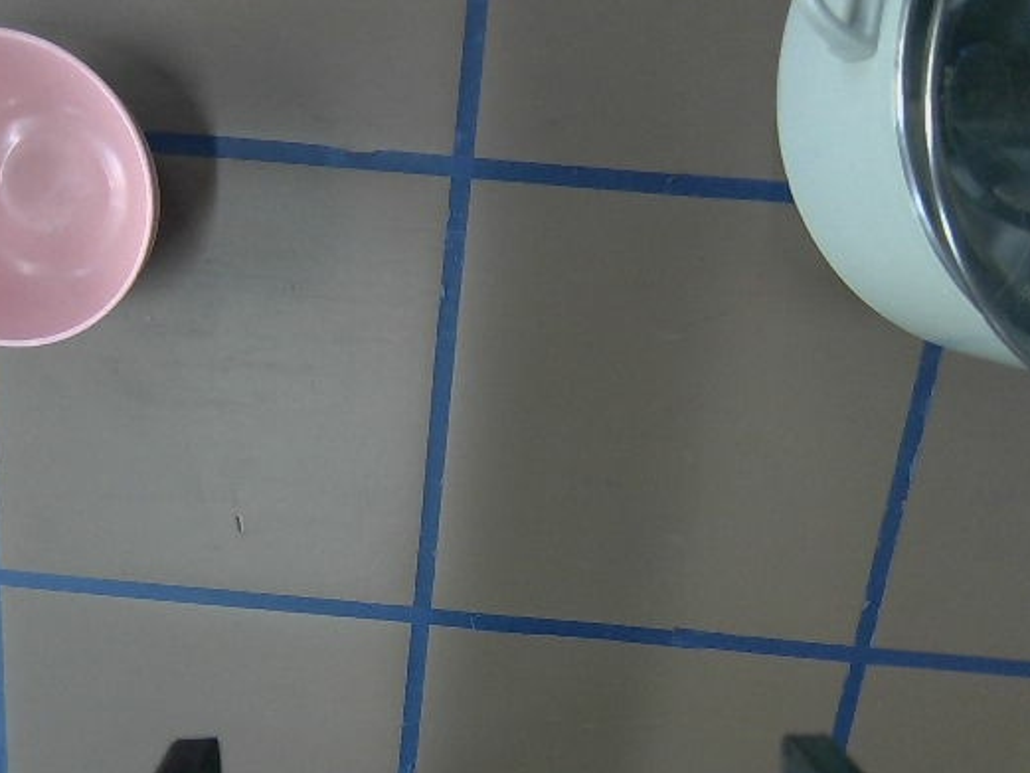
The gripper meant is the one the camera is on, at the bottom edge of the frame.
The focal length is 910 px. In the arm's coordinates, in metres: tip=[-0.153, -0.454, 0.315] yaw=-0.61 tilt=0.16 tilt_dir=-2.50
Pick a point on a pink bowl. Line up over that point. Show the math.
Pink bowl: at (4, 174)
Spot straight below the gripper: (479, 383)
Gap right in the image ≈ -0.226 m
Gap up in the image ≈ 0.105 m
Image right, in the arm's axes = (cos(yaw), sin(yaw)) = (cos(-0.61), sin(-0.61)) = (0.820, -0.573)
Image up, in the arm's axes = (-sin(yaw), cos(yaw)) = (0.573, 0.820)
Move = gap right × image right + gap up × image up = -0.226 × (0.820, -0.573) + 0.105 × (0.573, 0.820) = (-0.125, 0.216) m
Target = tip + move = (-0.153, -0.454) + (-0.125, 0.216) = (-0.278, -0.238) m
Length of the move = √((-0.125)² + 0.216²) = 0.250 m
Lined up before the move (within 0.02 m)? 0.250 ≥ 0.02, so no
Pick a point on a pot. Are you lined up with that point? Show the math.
Pot: at (918, 52)
Spot straight below the gripper: (479, 383)
Gap right in the image ≈ 0.143 m
Gap up in the image ≈ 0.139 m
Image right, in the arm's axes = (cos(yaw), sin(yaw)) = (cos(-0.61), sin(-0.61)) = (0.820, -0.573)
Image up, in the arm's axes = (-sin(yaw), cos(yaw)) = (0.573, 0.820)
Move = gap right × image right + gap up × image up = 0.143 × (0.820, -0.573) + 0.139 × (0.573, 0.820) = (0.197, 0.032) m
Target = tip + move = (-0.153, -0.454) + (0.197, 0.032) = (0.044, -0.422) m
Length of the move = √(0.197² + 0.032²) = 0.200 m
Lined up (within 0.02 m)? 0.200 ≥ 0.02, so no
